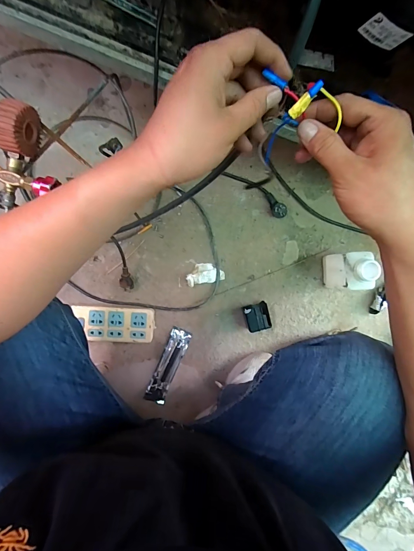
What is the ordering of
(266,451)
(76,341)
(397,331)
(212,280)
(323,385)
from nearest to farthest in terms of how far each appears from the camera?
(397,331) → (323,385) → (266,451) → (76,341) → (212,280)

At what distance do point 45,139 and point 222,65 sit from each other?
12.56 inches

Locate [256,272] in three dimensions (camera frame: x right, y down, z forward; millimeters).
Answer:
(119, -7, 704)

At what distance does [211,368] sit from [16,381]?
449 mm

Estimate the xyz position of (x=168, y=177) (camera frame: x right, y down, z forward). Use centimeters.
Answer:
(-3.1, -7.8, 23.3)

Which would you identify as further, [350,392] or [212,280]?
[212,280]

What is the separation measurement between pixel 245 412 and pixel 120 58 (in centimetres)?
47.9

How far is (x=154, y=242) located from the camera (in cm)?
68.1

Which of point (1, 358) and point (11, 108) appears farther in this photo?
point (11, 108)

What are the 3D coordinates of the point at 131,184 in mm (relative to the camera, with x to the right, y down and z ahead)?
(-58, -70, 225)

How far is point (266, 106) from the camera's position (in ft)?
0.805

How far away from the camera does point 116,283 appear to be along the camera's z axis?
2.194ft

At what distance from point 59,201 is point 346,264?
55.6 cm

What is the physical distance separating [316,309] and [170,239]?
0.397 m

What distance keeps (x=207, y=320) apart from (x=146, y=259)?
202 mm

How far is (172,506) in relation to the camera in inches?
8.12

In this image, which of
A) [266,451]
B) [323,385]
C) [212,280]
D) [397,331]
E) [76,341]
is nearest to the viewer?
[397,331]

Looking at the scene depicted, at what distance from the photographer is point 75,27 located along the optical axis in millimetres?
338

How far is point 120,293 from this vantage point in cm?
67.3

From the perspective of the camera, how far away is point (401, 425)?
11.48 inches

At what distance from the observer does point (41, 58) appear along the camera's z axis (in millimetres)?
625

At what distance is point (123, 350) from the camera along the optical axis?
681 mm

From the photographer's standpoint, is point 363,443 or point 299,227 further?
point 299,227
